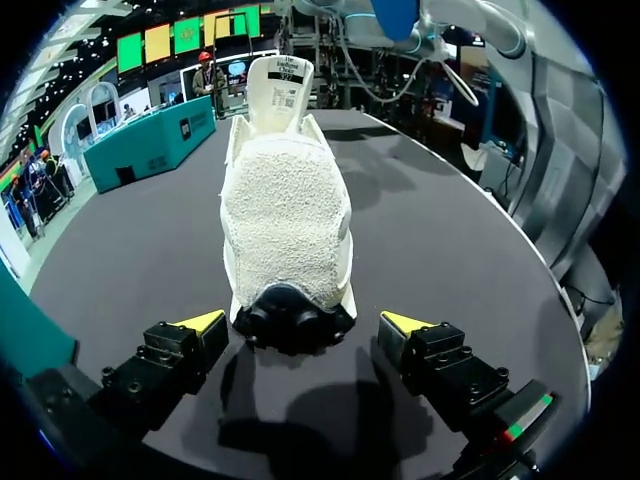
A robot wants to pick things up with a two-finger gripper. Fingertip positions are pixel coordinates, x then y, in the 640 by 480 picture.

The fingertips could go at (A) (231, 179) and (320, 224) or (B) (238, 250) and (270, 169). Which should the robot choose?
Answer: B

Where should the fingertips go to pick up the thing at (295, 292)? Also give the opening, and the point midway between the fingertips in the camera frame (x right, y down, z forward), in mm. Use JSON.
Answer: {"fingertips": [[211, 203], [360, 197]], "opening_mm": 83, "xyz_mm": [-16, -22, 110]}

